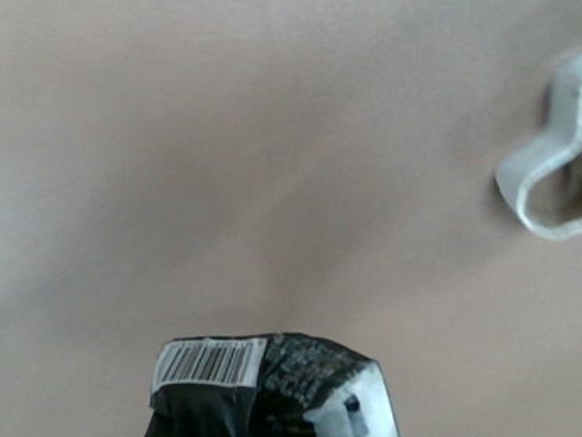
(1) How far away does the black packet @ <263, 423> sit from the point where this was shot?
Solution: about 12.6 cm
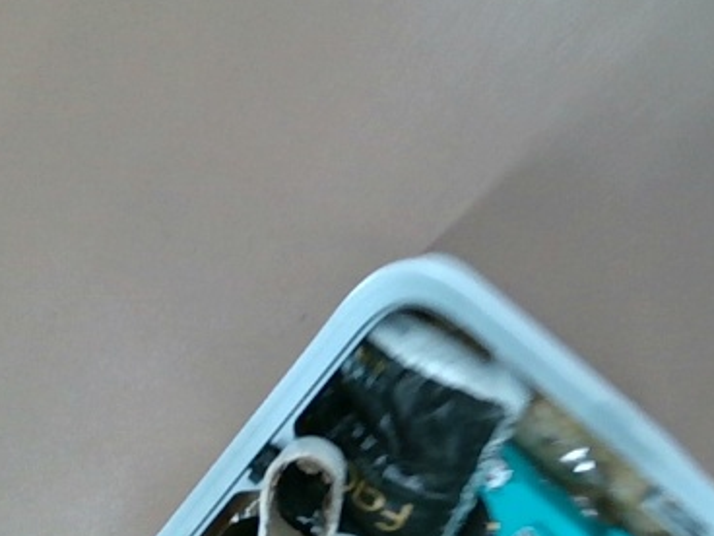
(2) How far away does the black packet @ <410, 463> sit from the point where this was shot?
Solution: about 19.7 cm
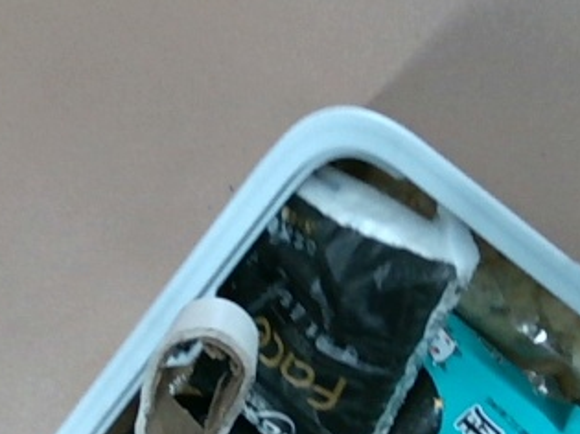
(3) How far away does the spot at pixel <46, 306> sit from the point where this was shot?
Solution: about 32.1 cm
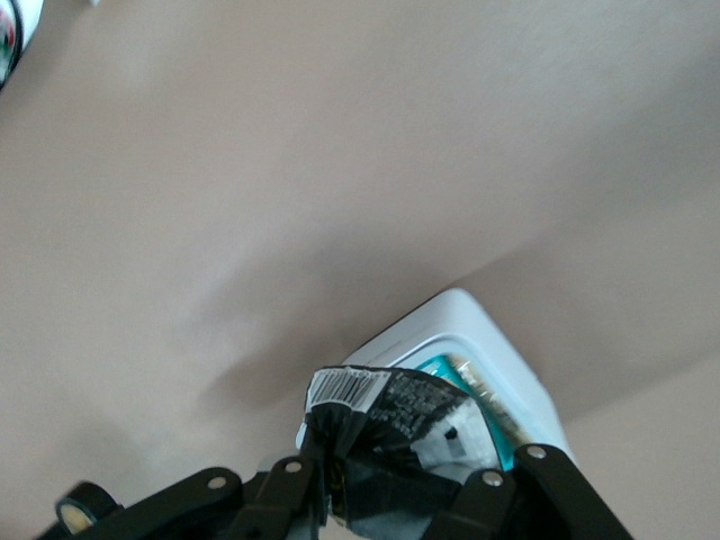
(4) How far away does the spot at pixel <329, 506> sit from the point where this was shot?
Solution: about 14.6 cm
